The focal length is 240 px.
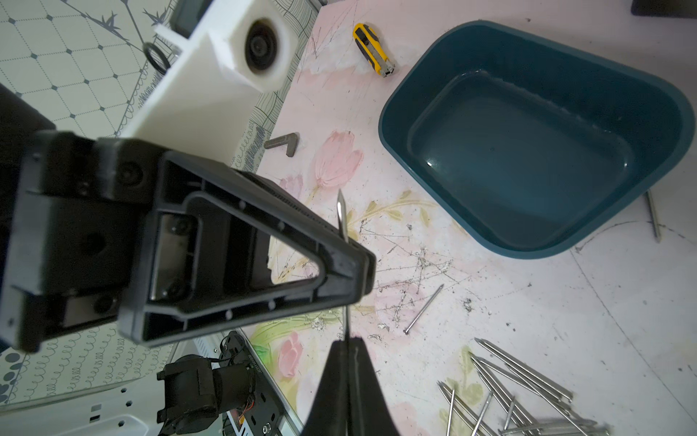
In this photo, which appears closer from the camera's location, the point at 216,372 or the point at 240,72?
the point at 240,72

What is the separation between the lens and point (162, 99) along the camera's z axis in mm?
104

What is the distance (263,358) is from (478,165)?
459 millimetres

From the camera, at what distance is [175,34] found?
0.106 m

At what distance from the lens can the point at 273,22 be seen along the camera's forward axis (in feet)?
0.366

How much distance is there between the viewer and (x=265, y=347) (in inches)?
17.83

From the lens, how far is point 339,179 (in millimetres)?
434

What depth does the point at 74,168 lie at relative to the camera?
7.9cm

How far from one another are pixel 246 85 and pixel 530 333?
0.305 meters

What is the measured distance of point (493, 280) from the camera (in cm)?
26.4

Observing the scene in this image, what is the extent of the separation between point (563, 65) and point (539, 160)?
0.272 feet

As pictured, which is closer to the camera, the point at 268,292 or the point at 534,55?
the point at 268,292

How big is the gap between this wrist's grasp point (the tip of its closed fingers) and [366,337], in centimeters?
26.7

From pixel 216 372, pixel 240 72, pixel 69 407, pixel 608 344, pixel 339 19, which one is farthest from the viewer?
pixel 339 19

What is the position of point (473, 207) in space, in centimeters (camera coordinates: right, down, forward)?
(15.2, -0.6, 28.8)

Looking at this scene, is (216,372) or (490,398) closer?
(490,398)

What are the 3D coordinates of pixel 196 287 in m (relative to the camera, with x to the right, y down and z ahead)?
(-0.056, 0.026, 0.092)

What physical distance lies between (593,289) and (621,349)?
0.045 m

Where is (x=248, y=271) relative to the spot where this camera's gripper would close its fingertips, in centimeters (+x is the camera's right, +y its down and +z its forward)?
(-4.6, -2.5, 2.0)

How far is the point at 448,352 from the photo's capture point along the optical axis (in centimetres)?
27.3

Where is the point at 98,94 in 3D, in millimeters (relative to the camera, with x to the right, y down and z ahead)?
(-428, -190, 421)

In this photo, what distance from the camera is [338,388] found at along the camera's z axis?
0.221ft

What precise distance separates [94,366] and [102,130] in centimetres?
48.6

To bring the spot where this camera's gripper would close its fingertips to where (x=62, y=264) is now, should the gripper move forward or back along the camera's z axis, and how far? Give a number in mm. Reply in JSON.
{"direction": "back", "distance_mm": 19}

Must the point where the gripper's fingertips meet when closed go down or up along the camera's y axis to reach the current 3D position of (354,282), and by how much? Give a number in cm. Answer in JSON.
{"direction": "up", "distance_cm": 2.9}

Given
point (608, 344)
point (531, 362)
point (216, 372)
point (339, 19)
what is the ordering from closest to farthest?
point (608, 344)
point (531, 362)
point (216, 372)
point (339, 19)

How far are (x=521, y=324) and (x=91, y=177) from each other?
32.6 centimetres
